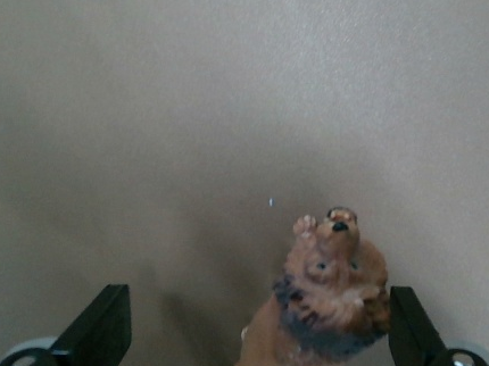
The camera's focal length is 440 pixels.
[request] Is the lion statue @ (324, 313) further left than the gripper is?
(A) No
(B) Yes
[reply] A
